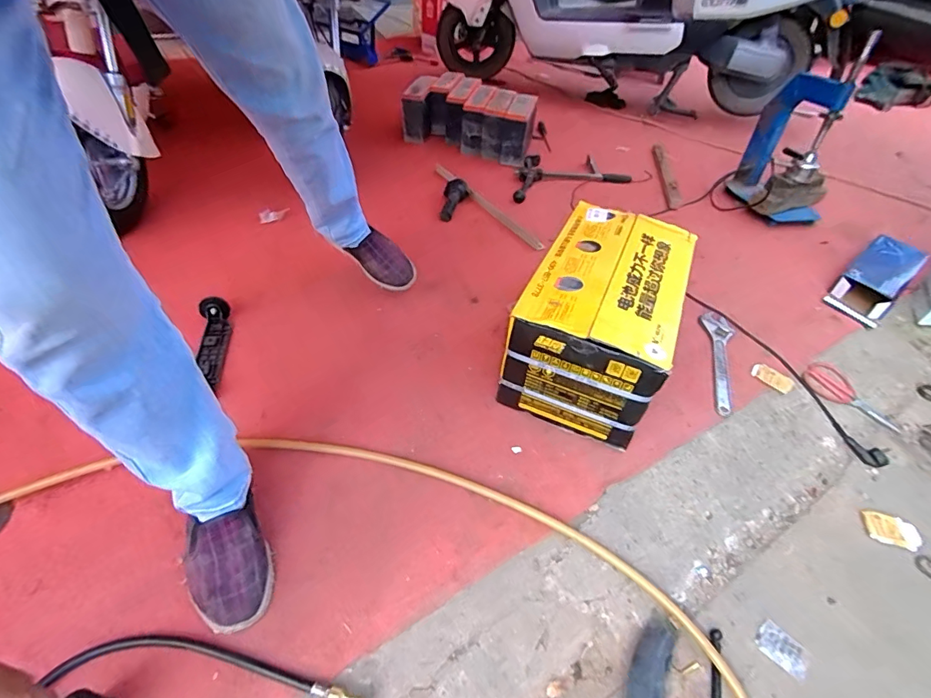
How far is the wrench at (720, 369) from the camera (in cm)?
94.0
